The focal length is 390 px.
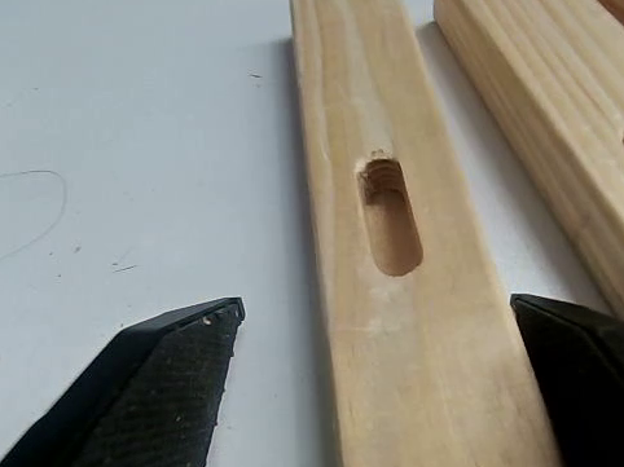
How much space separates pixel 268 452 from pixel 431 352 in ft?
0.14

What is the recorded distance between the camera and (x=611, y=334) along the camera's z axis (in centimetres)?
5.9

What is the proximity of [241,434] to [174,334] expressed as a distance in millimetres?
32

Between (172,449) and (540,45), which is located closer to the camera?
(172,449)

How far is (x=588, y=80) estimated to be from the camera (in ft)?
0.33

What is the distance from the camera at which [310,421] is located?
0.09 meters

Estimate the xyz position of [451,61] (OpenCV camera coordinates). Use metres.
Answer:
(0.052, -0.063, 0.148)

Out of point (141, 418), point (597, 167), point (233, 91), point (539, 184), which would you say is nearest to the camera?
point (141, 418)

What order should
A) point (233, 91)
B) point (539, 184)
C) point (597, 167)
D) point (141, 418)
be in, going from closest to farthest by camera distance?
point (141, 418) < point (597, 167) < point (539, 184) < point (233, 91)

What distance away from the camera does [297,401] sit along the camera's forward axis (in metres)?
0.09

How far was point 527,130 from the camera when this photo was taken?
107 millimetres

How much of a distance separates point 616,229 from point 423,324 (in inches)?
1.83

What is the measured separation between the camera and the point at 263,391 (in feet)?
0.30

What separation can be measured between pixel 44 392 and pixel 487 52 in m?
0.15

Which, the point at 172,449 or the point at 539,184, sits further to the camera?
the point at 539,184

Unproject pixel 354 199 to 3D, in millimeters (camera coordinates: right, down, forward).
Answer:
(11, -8, 99)

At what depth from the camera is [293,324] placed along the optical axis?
9.9 centimetres

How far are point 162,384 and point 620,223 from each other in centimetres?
9.4

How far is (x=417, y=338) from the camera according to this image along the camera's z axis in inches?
2.91

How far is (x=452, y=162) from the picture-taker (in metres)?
0.10

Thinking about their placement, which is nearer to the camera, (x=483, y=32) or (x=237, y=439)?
(x=237, y=439)

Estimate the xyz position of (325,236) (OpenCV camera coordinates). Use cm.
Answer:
(0.3, 0.1, 9.4)
